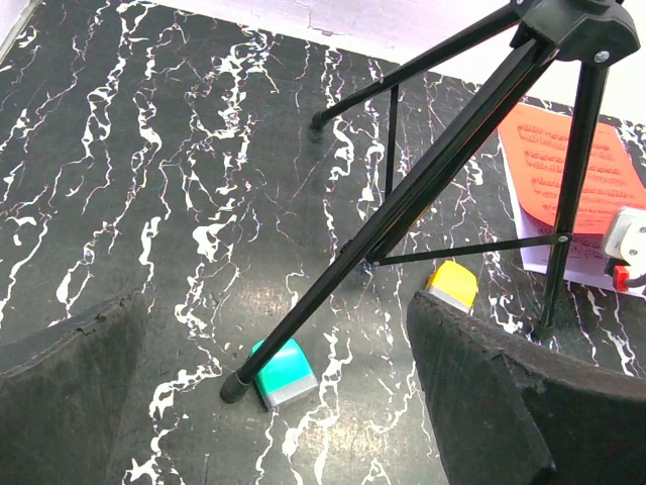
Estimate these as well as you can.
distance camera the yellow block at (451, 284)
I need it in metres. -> 0.437 m.
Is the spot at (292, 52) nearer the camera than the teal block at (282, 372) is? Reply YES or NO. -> NO.
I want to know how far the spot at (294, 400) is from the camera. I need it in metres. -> 0.352 m.
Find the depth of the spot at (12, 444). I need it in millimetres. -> 70 mm.
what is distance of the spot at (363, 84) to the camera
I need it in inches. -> 23.4 in.
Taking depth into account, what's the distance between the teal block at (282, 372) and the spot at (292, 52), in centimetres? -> 43.6 cm.
